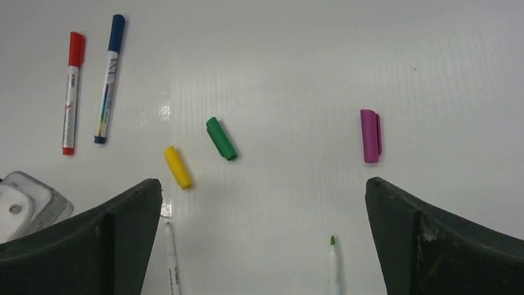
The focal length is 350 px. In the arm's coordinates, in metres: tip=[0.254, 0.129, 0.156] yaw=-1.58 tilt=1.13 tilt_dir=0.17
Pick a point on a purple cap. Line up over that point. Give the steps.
Purple cap: at (369, 117)
Spot straight below the gripper: (324, 201)
Offset right in the picture ≈ 0.040 m
Offset up in the picture ≈ 0.064 m
Picture right, in the arm's axes = (cos(yaw), sin(yaw)) = (cos(-1.58), sin(-1.58)) = (-0.009, -1.000)
Picture up, in the arm's axes = (-sin(yaw), cos(yaw)) = (1.000, -0.009)
Move = offset right × picture right + offset up × picture up = 0.040 × (-0.009, -1.000) + 0.064 × (1.000, -0.009) = (0.064, -0.041) m
New position = tip + move = (0.254, 0.129) + (0.064, -0.041) = (0.318, 0.088) m
Length of the move = √(0.064² + (-0.041)²) = 0.076 m
Lined up already (within 0.02 m)? 0.076 ≥ 0.02, so no
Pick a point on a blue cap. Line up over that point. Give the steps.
Blue cap: at (117, 27)
Spot straight below the gripper: (324, 201)
Offset right in the picture ≈ -0.214 m
Offset up in the picture ≈ 0.188 m
Picture right, in the arm's axes = (cos(yaw), sin(yaw)) = (cos(-1.58), sin(-1.58)) = (-0.009, -1.000)
Picture up, in the arm's axes = (-sin(yaw), cos(yaw)) = (1.000, -0.009)
Move = offset right × picture right + offset up × picture up = -0.214 × (-0.009, -1.000) + 0.188 × (1.000, -0.009) = (0.190, 0.212) m
New position = tip + move = (0.254, 0.129) + (0.190, 0.212) = (0.444, 0.341) m
Length of the move = √(0.190² + 0.212²) = 0.285 m
Lined up already (within 0.02 m)? 0.285 ≥ 0.02, so no
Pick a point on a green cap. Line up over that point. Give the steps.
Green cap: at (215, 130)
Spot straight below the gripper: (324, 201)
Offset right in the picture ≈ -0.094 m
Offset up in the picture ≈ 0.064 m
Picture right, in the arm's axes = (cos(yaw), sin(yaw)) = (cos(-1.58), sin(-1.58)) = (-0.009, -1.000)
Picture up, in the arm's axes = (-sin(yaw), cos(yaw)) = (1.000, -0.009)
Move = offset right × picture right + offset up × picture up = -0.094 × (-0.009, -1.000) + 0.064 × (1.000, -0.009) = (0.065, 0.093) m
New position = tip + move = (0.254, 0.129) + (0.065, 0.093) = (0.319, 0.222) m
Length of the move = √(0.065² + 0.093²) = 0.113 m
Lined up already (within 0.02 m)? 0.113 ≥ 0.02, so no
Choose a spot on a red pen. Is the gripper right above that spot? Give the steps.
Red pen: at (76, 39)
Spot straight below the gripper: (324, 201)
Offset right in the picture ≈ -0.270 m
Offset up in the picture ≈ 0.186 m
Picture right, in the arm's axes = (cos(yaw), sin(yaw)) = (cos(-1.58), sin(-1.58)) = (-0.009, -1.000)
Picture up, in the arm's axes = (-sin(yaw), cos(yaw)) = (1.000, -0.009)
Move = offset right × picture right + offset up × picture up = -0.270 × (-0.009, -1.000) + 0.186 × (1.000, -0.009) = (0.188, 0.268) m
New position = tip + move = (0.254, 0.129) + (0.188, 0.268) = (0.442, 0.397) m
Length of the move = √(0.188² + 0.268²) = 0.327 m
Lined up (within 0.02 m)? 0.327 ≥ 0.02, so no
